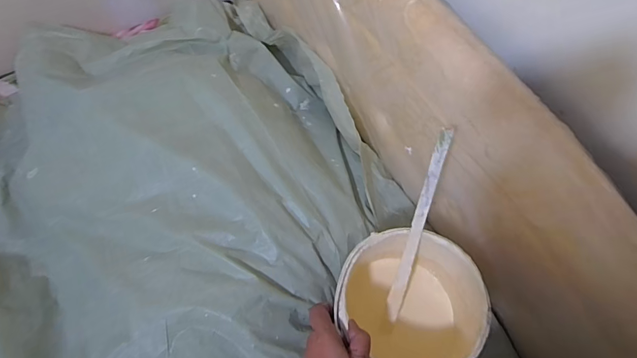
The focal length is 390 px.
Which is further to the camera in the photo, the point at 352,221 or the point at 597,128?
the point at 352,221

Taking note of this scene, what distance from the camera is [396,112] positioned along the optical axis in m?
0.63

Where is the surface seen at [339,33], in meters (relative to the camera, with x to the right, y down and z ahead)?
(0.036, -0.258, 0.676)

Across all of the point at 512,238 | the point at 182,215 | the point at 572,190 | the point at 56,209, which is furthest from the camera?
the point at 56,209

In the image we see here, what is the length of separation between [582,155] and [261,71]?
627mm

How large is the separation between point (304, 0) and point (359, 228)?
0.45m

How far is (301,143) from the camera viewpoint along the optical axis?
2.375 feet

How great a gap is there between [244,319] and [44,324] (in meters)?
0.29

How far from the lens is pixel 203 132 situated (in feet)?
2.15

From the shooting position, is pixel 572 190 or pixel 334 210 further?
pixel 334 210

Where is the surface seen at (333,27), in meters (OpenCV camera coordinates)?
(0.026, -0.272, 0.684)

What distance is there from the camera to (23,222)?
2.264 feet

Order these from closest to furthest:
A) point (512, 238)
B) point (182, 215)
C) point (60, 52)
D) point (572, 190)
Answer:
point (572, 190), point (512, 238), point (182, 215), point (60, 52)

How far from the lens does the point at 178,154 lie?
0.63m

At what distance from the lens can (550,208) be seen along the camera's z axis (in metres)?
0.43

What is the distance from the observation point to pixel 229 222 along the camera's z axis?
0.59 metres

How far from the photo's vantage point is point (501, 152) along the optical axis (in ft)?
1.51

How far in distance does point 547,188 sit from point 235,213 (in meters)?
0.41

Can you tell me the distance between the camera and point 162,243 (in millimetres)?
576

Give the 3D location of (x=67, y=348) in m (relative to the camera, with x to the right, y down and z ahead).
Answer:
(-0.338, 0.228, 0.519)

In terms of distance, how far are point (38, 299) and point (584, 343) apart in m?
0.73

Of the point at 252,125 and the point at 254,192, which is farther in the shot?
the point at 252,125

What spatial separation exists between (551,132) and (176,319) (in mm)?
512
